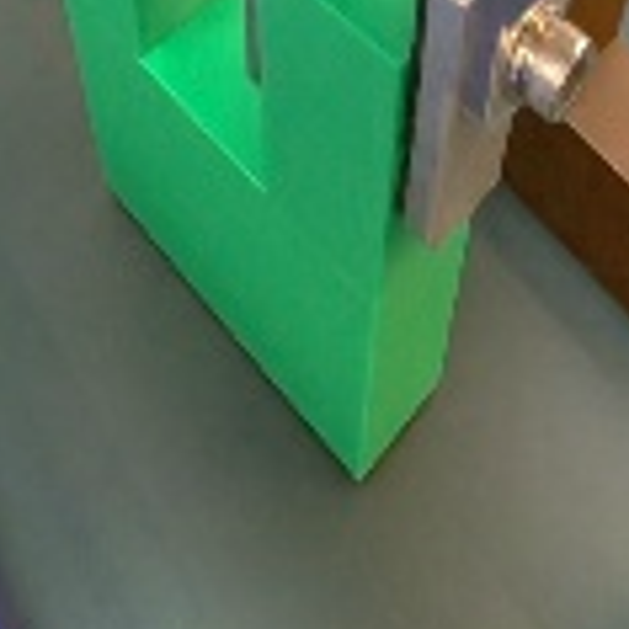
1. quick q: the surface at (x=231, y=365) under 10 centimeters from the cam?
no
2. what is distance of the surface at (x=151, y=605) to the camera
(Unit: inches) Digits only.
7.4
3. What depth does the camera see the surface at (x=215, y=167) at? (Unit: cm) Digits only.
18.2
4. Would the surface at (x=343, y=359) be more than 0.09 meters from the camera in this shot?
yes
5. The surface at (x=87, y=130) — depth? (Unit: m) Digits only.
0.251
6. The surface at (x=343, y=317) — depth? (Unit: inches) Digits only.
6.7
